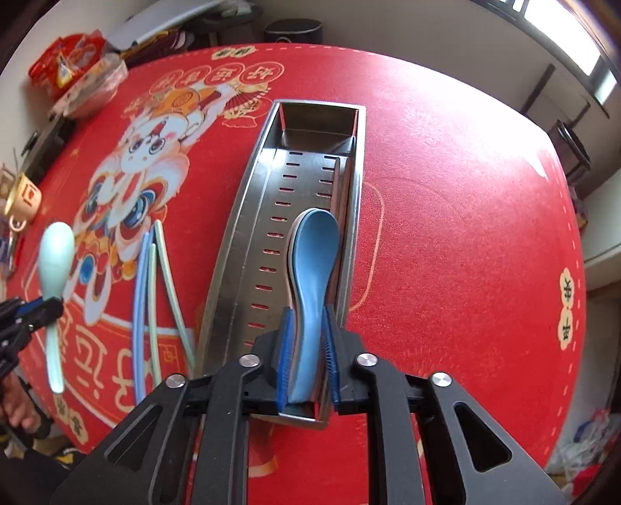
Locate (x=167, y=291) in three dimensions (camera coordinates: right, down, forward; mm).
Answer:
(-132, 32, 199)

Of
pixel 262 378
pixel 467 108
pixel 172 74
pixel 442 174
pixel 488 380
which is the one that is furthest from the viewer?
pixel 172 74

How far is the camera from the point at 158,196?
0.232m

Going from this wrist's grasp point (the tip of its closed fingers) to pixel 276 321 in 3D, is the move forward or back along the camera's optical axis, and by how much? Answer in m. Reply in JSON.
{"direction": "forward", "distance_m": 0.059}

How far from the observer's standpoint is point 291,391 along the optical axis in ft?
0.493

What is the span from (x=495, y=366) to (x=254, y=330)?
0.237 meters

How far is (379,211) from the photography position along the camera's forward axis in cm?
21.6

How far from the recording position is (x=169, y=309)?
195 mm

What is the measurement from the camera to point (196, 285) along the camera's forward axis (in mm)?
201

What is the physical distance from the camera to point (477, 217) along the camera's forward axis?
0.211 metres

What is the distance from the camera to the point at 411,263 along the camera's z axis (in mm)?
200

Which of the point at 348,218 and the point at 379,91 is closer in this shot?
the point at 348,218

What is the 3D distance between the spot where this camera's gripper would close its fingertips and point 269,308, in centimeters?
7.1

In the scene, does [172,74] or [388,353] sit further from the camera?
[172,74]

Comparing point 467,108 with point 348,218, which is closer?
point 348,218

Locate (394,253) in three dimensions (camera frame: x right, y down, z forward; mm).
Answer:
(78, -4, 203)

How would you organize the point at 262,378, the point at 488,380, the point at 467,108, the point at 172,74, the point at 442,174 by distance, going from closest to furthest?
the point at 262,378
the point at 488,380
the point at 442,174
the point at 467,108
the point at 172,74

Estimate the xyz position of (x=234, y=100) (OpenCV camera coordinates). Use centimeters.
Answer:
(-10.2, -22.4, 27.7)

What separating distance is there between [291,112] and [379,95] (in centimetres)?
14.6

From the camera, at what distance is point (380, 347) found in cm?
18.0

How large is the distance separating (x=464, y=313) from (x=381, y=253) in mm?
101

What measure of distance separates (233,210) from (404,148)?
20.1 cm

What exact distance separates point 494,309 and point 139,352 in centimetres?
35.2

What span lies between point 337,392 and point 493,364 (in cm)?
20.9

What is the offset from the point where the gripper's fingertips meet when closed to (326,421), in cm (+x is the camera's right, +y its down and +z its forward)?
(1.2, 6.9, 0.0)

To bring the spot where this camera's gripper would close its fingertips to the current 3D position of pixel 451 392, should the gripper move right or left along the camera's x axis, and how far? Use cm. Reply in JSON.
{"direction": "right", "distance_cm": 4.5}

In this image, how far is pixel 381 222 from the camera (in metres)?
0.212
